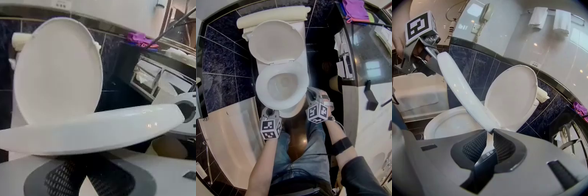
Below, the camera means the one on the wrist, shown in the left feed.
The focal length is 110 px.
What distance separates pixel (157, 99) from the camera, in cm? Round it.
I'd estimate 49cm.
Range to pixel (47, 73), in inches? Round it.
Approximately 15in.
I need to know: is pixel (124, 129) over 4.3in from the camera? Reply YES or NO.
NO.
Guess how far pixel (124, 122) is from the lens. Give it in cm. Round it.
Close to 7cm.
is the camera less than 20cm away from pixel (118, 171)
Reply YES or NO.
YES.
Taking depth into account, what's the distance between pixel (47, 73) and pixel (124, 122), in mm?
roughly 385mm
